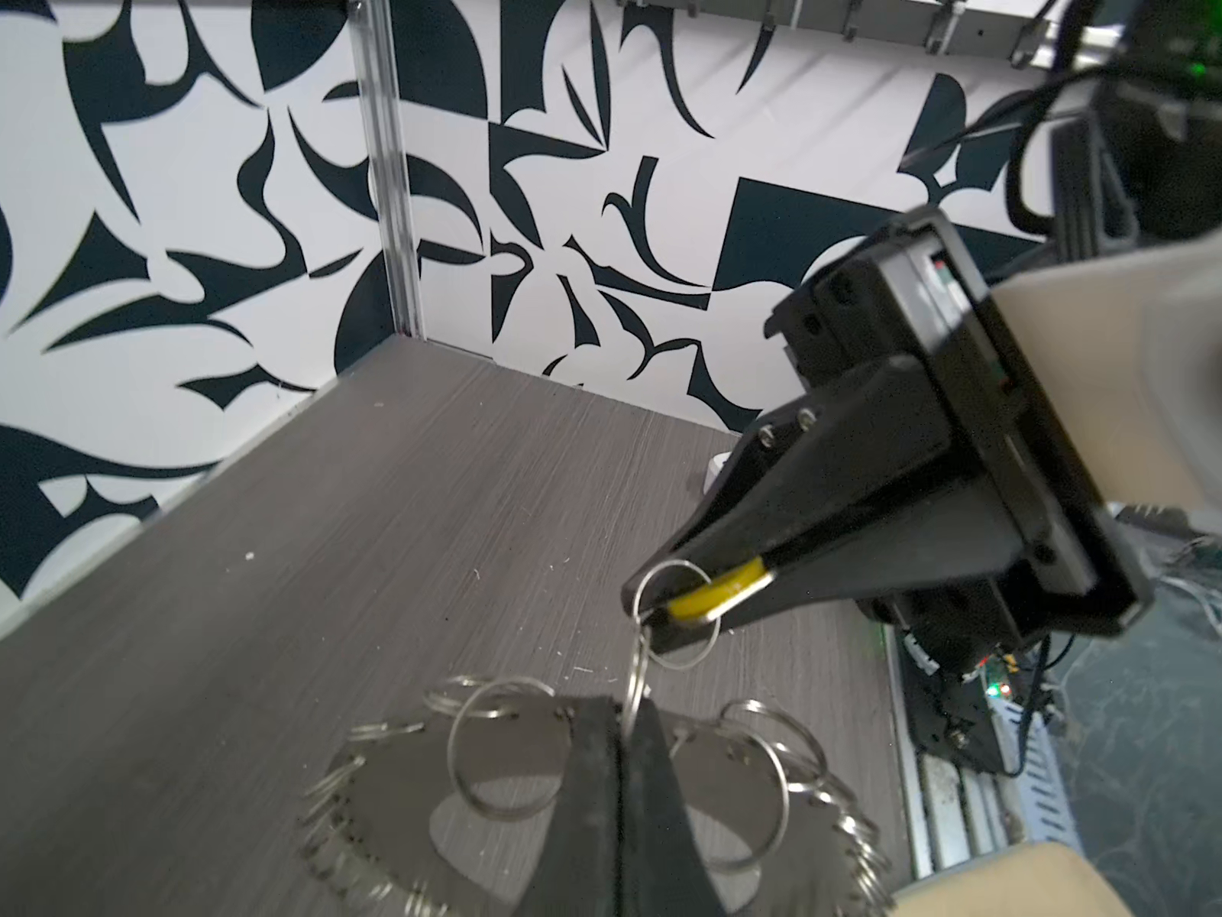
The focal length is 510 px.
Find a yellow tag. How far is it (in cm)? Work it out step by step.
Position in the image: (723, 594)
Endpoints: (673, 619), (768, 571)
Span in pixels = sqrt((768 - 673)^2 + (619 - 571)^2) = 106 px
True span ≈ 2.2 cm
Depth = focal length * true span / span in pixels = 510 * 2.2 / 106 = 10.6 cm
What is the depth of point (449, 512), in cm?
55.3
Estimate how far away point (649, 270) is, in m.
0.70
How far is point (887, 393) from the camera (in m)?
0.11
